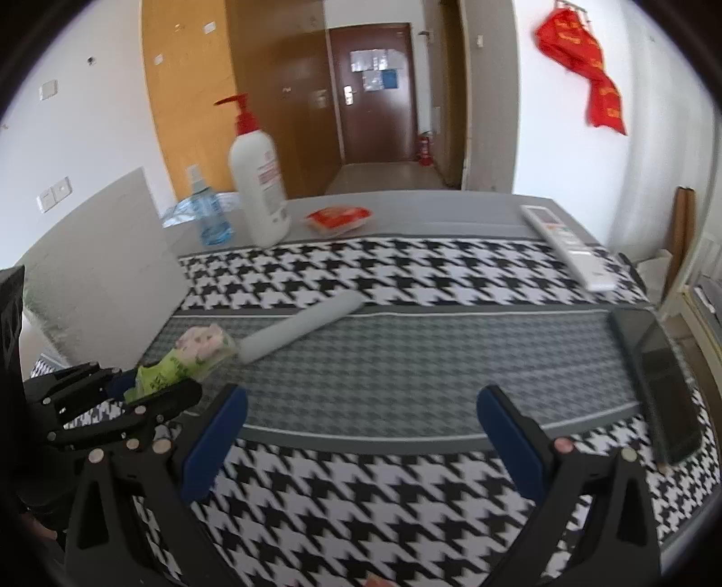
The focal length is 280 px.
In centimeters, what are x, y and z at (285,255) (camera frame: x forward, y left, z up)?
(31.4, 9.0, 6.1)

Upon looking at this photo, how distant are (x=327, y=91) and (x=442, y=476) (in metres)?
3.532

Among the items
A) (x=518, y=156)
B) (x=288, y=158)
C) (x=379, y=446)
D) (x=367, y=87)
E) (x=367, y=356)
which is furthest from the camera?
(x=367, y=87)

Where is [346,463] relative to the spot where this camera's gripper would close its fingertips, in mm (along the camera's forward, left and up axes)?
(11, 10, -53)

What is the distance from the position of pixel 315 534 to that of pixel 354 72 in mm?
3910

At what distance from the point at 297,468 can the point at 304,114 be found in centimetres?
246.5

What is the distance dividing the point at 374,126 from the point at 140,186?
3650 mm

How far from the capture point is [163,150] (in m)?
1.087

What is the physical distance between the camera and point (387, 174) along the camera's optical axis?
2.931 metres

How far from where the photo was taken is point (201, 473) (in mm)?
62

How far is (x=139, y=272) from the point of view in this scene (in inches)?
8.05

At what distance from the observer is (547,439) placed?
0.064m

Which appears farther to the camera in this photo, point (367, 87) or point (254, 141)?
point (367, 87)

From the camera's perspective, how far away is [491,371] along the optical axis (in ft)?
0.570

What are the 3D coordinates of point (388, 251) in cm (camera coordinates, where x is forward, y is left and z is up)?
(29.6, -2.9, 6.1)

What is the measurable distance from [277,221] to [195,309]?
14.8 cm

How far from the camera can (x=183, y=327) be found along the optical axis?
0.240 m

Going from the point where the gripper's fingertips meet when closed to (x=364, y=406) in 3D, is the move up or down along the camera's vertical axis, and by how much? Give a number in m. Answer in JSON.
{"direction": "down", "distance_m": 0.026}

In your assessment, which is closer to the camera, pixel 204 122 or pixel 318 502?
pixel 318 502

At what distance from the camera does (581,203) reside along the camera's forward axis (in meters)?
1.010

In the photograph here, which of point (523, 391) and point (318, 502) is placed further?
point (523, 391)

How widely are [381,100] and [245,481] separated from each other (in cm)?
383.0

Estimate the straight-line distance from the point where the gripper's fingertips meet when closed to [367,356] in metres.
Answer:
0.067

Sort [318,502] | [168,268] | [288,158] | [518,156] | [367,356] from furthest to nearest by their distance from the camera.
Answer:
[288,158] → [518,156] → [168,268] → [367,356] → [318,502]

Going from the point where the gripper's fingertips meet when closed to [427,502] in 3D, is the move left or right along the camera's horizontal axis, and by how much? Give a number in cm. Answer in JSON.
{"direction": "right", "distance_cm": 3.4}

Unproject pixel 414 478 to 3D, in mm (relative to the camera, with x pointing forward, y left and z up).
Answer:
(129, -29, -94)

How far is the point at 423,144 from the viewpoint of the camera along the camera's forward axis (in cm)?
299.9
